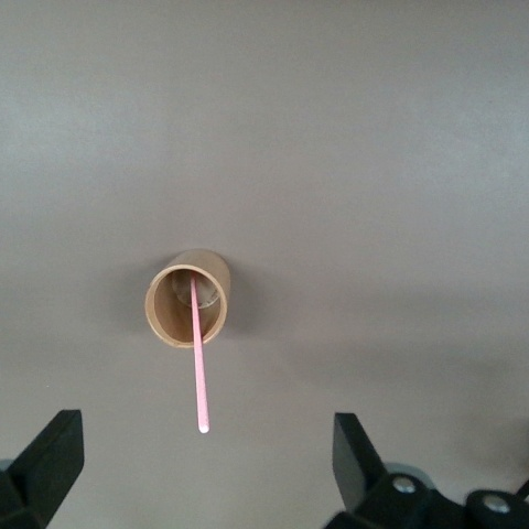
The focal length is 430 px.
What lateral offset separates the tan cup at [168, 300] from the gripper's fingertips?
2.7 in left
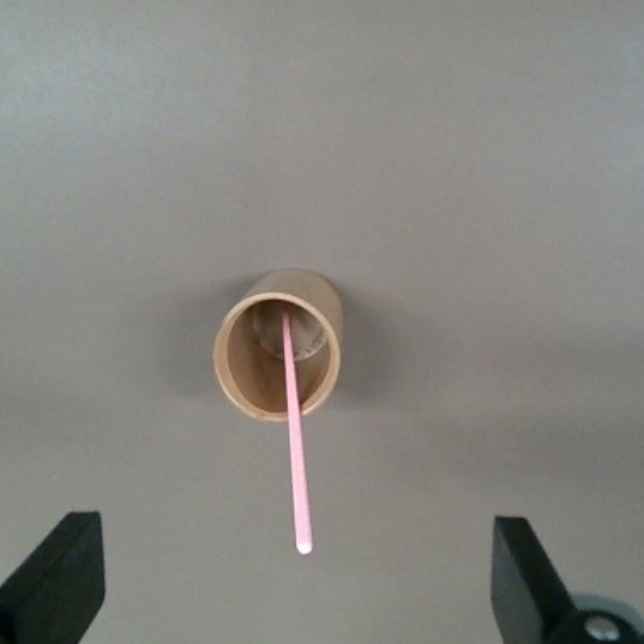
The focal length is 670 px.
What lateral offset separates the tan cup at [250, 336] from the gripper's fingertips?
2.4 in left
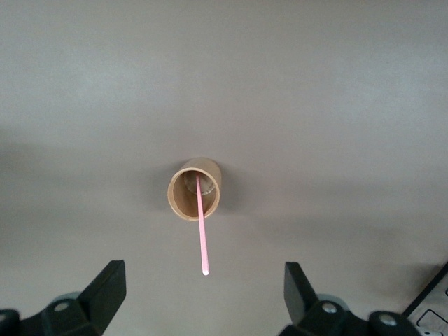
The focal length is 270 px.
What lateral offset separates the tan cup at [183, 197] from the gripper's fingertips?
2.3 in left
